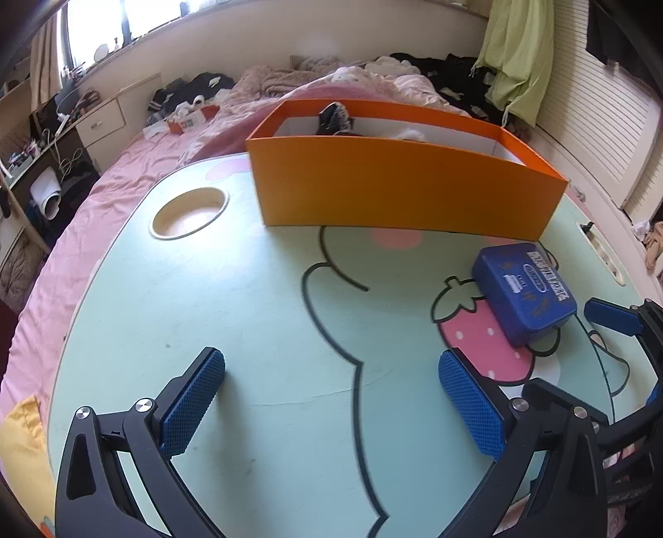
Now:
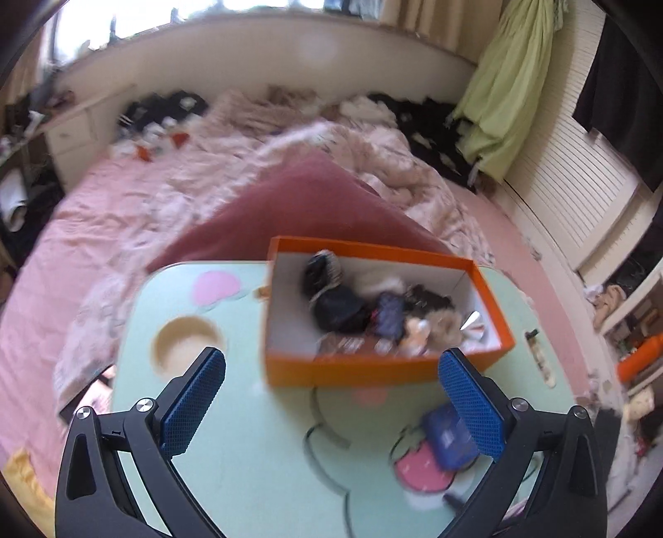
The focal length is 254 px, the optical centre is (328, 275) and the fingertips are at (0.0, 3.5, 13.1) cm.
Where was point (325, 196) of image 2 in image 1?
[341, 95]
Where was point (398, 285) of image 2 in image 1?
[420, 136]
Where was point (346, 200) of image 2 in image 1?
[363, 97]
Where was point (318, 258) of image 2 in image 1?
[326, 108]
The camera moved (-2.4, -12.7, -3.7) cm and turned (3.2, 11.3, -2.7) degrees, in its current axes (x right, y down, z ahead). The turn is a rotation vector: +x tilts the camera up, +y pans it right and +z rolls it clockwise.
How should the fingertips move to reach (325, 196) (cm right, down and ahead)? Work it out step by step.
Match in image 1: (341, 95)
Lens distortion: too large to triangulate
Depth by eye: about 33.9 cm
Right of the camera: about -0.4 cm
Down from the camera: about -10.9 cm
From the fingertips = (right, down, depth) - fingertips = (-0.4, -10.9, 33.9) - (0.0, 3.5, 13.1) = (-0.4, -14.4, 20.8) cm
If I closed now, would that point be between the fingertips? no
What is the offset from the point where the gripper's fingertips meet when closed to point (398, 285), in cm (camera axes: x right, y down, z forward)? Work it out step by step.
Match in image 1: (420, 136)
Lens distortion: too large to triangulate
Depth by eye: about 26.0 cm
Right of the camera: about 7.3 cm
Down from the camera: about 1.1 cm
From the fingertips = (right, down, depth) - fingertips = (7.3, 1.1, 26.0) - (0.0, 3.5, 13.1) = (7.3, -2.4, 12.9) cm
If I closed now, would that point be between the fingertips? no
